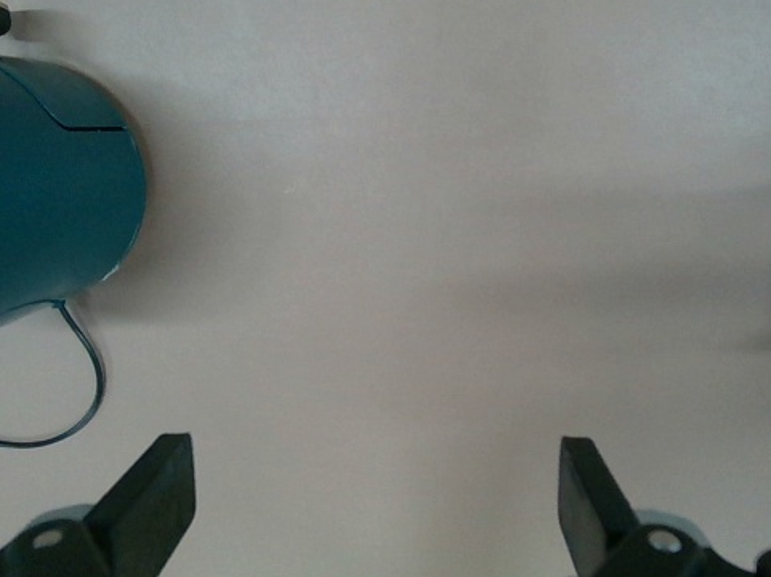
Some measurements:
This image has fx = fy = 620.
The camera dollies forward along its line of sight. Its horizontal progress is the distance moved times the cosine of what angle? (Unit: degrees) 75
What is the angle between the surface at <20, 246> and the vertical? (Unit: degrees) 2
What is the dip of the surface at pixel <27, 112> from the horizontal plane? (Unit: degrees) 88
